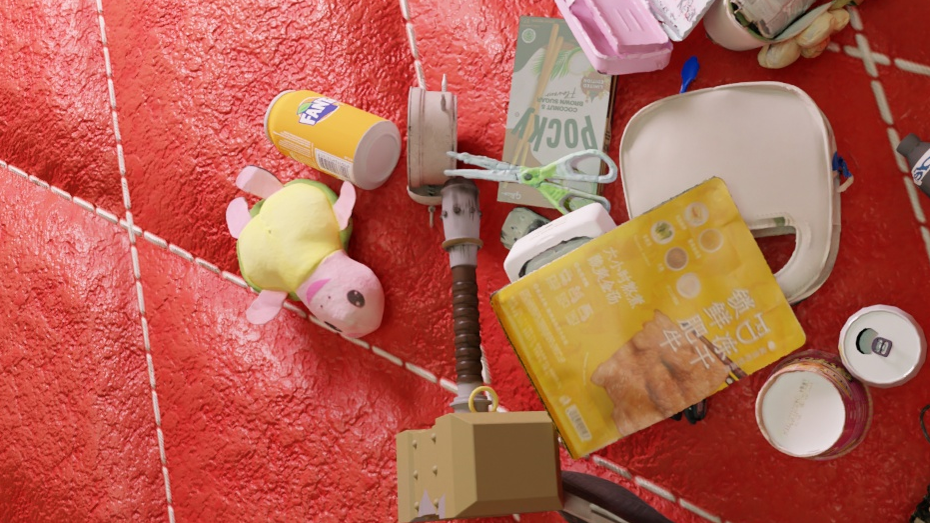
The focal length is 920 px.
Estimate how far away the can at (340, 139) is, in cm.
101.2
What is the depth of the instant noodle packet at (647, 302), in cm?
79.2
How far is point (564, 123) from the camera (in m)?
0.90
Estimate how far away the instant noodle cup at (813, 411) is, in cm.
77.2
